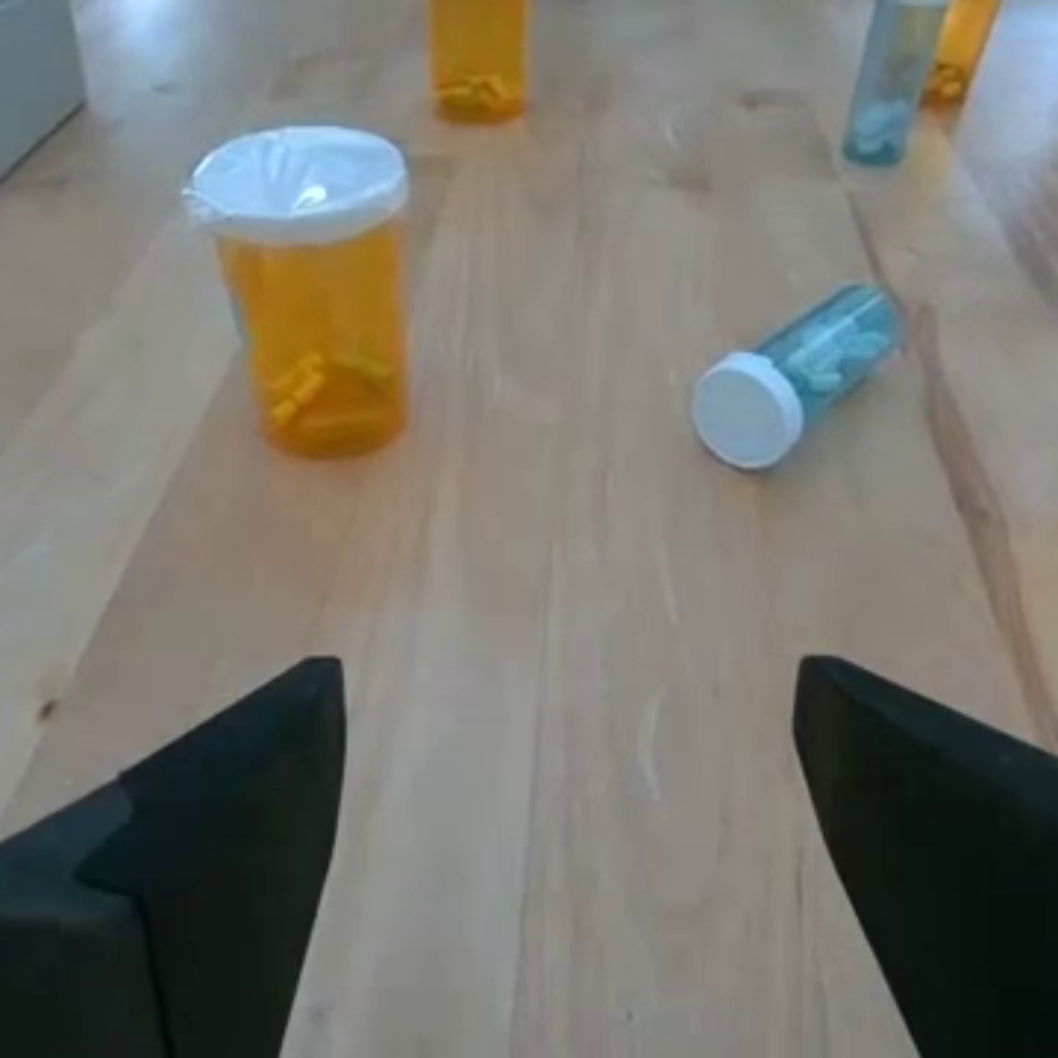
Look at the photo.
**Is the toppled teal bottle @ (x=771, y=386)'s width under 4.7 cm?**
yes

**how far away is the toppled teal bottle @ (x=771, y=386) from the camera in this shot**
21 cm

